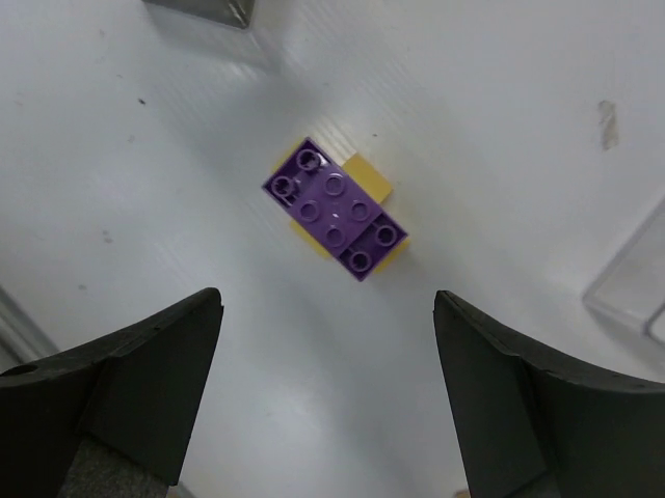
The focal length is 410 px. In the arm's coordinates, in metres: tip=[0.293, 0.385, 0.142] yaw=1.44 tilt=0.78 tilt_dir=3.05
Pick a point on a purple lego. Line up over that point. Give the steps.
Purple lego: pixel (313, 189)
Going straight down, the gripper lands at: (341, 258)
Error right in the picture ~ -0.008 m
Error up in the picture ~ 0.041 m
Picture right, in the arm's axes = (cos(yaw), sin(yaw)) = (cos(1.44), sin(1.44)) = (0.130, 0.991)
Picture up, in the arm's axes = (-sin(yaw), cos(yaw)) = (-0.991, 0.130)
Move = error right * picture right + error up * picture up = -0.008 * (0.130, 0.991) + 0.041 * (-0.991, 0.130) = (-0.042, -0.003) m
Target = tip + move = (0.293, 0.385) + (-0.042, -0.003) = (0.251, 0.382) m
Distance to move = sqrt((-0.042)**2 + (-0.003)**2) = 0.042 m
Lined up before the move (within 0.02 m)? 0.042 >= 0.02, so no
